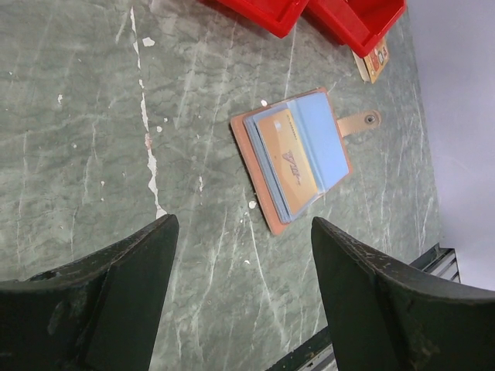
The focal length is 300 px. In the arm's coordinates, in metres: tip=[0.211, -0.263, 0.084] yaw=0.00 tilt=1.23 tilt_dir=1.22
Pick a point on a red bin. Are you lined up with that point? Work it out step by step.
Red bin: pixel (360, 23)
Spot straight below the gripper: (173, 233)
Offset right in the picture ≈ 0.188 m
Offset up in the picture ≈ 0.241 m
Picture right, in the arm's axes = (cos(yaw), sin(yaw)) = (cos(0.00), sin(0.00)) = (1.000, 0.000)
Picture up, in the arm's axes = (-sin(yaw), cos(yaw)) = (0.000, 1.000)
Move = offset right × picture right + offset up × picture up = 0.188 × (1.000, 0.000) + 0.241 × (0.000, 1.000) = (0.188, 0.241) m
Goal = tip + move = (0.211, -0.263) + (0.188, 0.241) = (0.399, -0.022) m
Length of the move = √(0.188² + 0.241²) = 0.306 m
Lined up (within 0.02 m)? 0.306 ≥ 0.02, so no
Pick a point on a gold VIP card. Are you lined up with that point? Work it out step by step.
Gold VIP card: pixel (277, 127)
Spot straight below the gripper: (173, 233)
Offset right in the picture ≈ 0.082 m
Offset up in the picture ≈ 0.093 m
Picture right, in the arm's axes = (cos(yaw), sin(yaw)) = (cos(0.00), sin(0.00)) = (1.000, 0.000)
Picture up, in the arm's axes = (-sin(yaw), cos(yaw)) = (0.000, 1.000)
Move = offset right × picture right + offset up × picture up = 0.082 × (1.000, 0.000) + 0.093 × (0.000, 1.000) = (0.082, 0.093) m
Goal = tip + move = (0.211, -0.263) + (0.082, 0.093) = (0.293, -0.170) m
Length of the move = √(0.082² + 0.093²) = 0.124 m
Lined up (within 0.02 m)? 0.124 ≥ 0.02, so no
